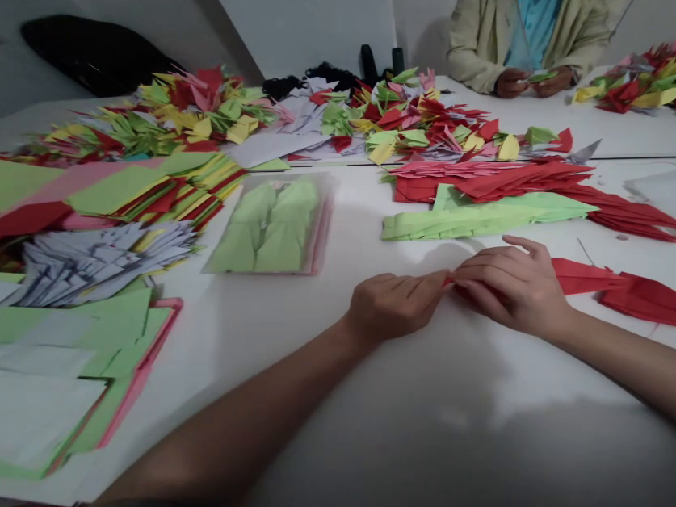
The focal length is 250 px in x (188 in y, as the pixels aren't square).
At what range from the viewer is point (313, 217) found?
1.307ft

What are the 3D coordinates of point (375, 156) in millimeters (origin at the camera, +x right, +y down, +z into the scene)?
(74, -250, 481)

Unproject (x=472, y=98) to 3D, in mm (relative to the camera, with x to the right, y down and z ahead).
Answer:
(344, -539, 571)

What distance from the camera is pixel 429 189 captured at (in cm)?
38.2

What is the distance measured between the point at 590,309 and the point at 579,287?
0.034 meters

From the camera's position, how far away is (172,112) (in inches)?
22.93

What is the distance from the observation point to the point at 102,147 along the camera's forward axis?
73.7 cm

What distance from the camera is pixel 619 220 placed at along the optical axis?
0.266 meters

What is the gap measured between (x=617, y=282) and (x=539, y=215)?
0.142m

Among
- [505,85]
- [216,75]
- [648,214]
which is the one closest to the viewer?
[648,214]

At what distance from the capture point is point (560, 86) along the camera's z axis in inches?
17.93

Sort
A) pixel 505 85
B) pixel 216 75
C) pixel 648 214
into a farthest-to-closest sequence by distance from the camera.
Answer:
pixel 216 75, pixel 505 85, pixel 648 214

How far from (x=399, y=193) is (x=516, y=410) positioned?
0.391 m

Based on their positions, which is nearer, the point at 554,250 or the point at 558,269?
the point at 558,269

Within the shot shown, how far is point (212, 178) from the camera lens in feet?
1.773

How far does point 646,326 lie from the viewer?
20.9cm

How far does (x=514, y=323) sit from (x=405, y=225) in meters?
0.223

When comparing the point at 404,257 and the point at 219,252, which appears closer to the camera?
the point at 404,257

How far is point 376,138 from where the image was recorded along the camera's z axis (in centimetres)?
46.7

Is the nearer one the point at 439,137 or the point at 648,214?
the point at 648,214

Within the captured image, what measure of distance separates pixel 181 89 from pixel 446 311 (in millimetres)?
769

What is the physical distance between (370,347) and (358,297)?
0.226ft

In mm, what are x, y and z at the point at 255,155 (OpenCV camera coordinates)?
(-166, -275, 587)
